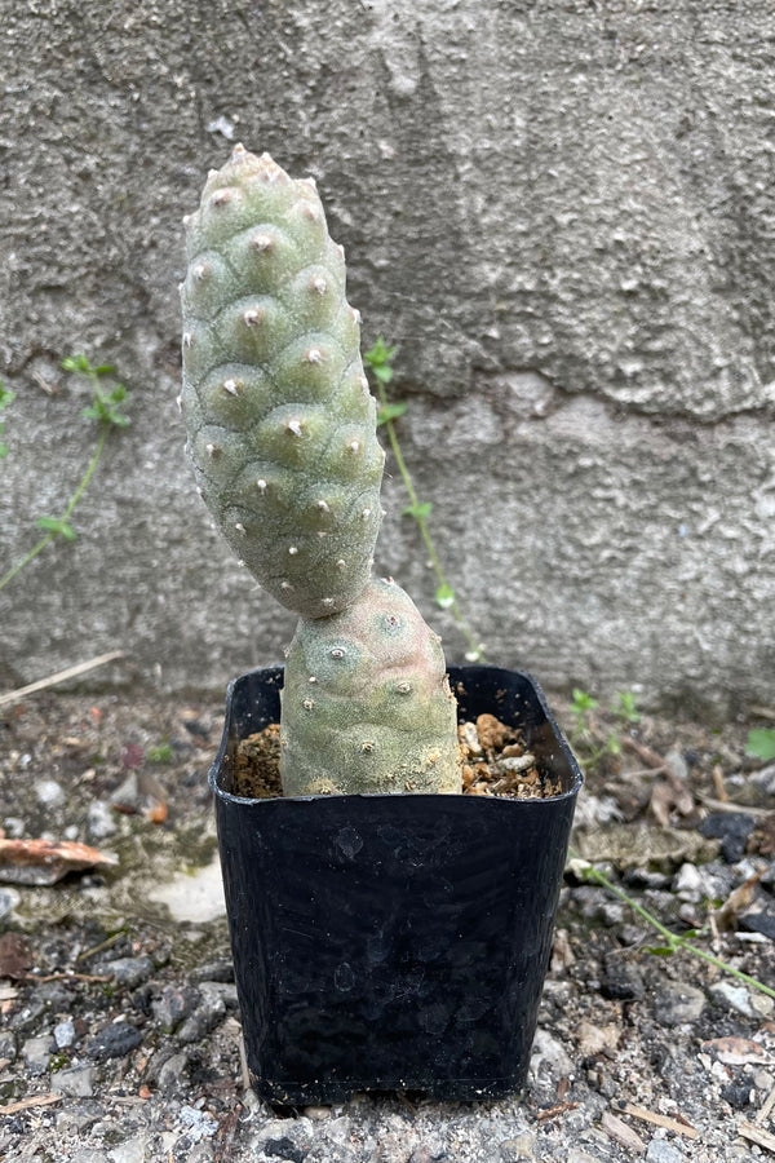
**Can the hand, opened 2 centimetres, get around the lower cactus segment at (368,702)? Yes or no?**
no

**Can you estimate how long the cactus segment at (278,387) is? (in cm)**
8.0

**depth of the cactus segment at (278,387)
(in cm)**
21.8

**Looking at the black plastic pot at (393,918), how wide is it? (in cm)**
6.3

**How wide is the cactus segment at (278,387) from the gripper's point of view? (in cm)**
3.0

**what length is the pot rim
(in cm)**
6.6

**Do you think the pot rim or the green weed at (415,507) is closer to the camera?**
pot rim

